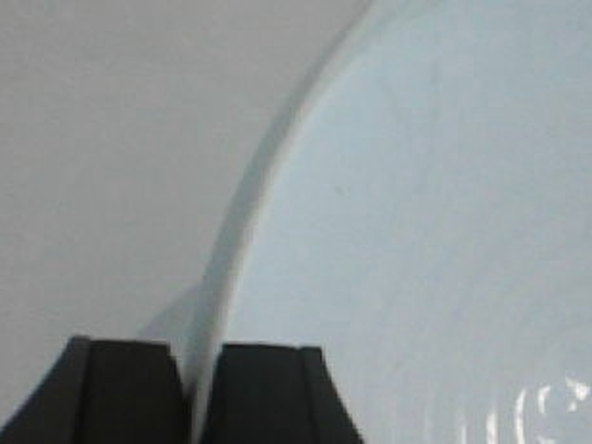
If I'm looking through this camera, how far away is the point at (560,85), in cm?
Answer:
16.5 cm
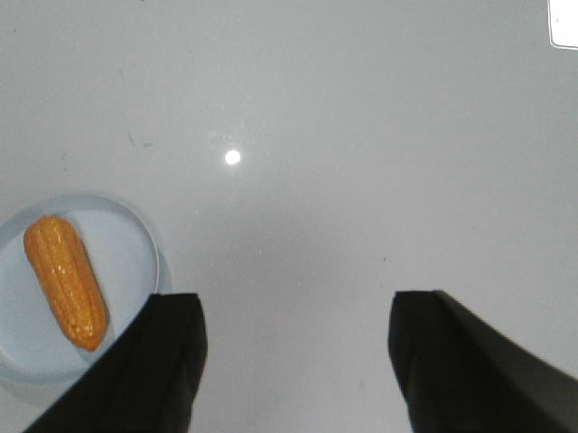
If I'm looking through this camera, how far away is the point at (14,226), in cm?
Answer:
45.4 cm
